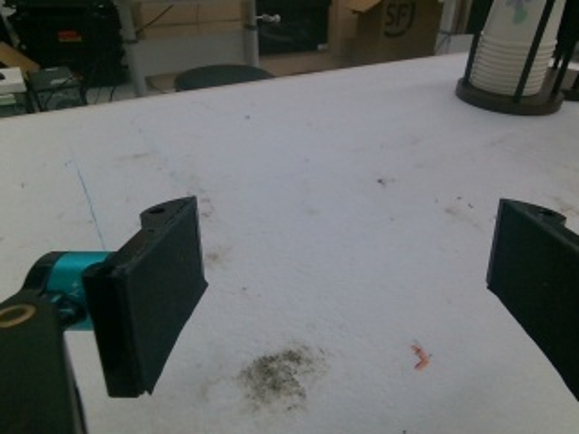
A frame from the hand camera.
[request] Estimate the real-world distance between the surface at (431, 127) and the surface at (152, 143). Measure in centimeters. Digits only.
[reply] 23.7
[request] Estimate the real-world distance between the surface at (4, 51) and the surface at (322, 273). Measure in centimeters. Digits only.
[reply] 250.1
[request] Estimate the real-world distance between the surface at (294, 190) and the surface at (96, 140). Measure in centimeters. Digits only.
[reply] 17.4
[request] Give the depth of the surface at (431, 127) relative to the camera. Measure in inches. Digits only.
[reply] 13.6
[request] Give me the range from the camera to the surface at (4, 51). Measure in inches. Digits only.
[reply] 80.4
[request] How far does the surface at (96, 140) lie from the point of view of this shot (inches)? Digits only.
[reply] 12.6
